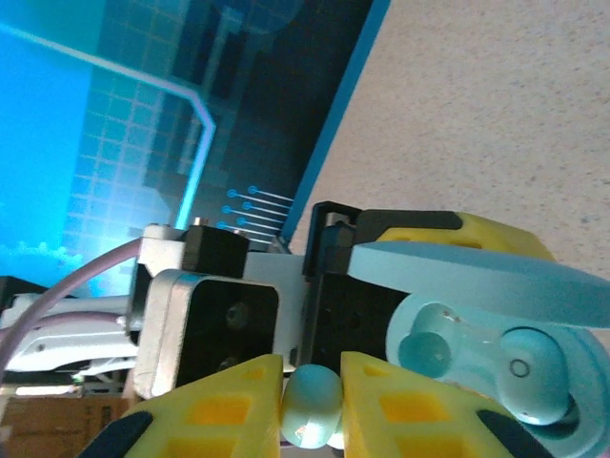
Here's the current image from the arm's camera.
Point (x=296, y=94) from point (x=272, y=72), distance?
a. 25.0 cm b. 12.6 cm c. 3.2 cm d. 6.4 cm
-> d
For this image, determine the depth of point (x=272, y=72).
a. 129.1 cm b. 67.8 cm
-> b
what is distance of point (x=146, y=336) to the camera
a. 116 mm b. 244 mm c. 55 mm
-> a
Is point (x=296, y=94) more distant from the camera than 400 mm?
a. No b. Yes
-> b
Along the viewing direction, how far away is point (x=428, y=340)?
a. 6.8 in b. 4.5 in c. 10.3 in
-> b
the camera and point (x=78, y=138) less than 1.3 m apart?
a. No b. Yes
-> b
